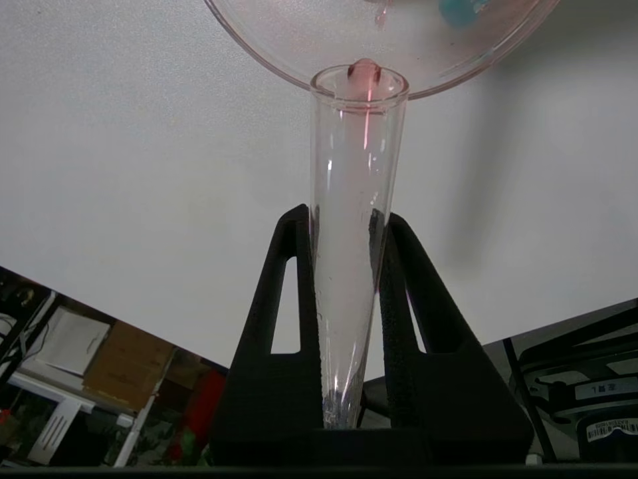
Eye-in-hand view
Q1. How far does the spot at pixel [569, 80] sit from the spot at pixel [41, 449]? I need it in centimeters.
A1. 304.8 centimeters

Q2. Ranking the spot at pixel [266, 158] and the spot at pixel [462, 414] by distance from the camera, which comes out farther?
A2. the spot at pixel [266, 158]

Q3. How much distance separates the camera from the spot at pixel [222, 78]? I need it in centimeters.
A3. 17.6 centimeters

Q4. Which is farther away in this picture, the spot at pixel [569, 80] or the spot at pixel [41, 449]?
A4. the spot at pixel [41, 449]

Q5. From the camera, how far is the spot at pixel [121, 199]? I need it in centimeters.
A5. 25.9 centimeters

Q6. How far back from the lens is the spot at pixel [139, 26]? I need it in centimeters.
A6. 16.6 centimeters

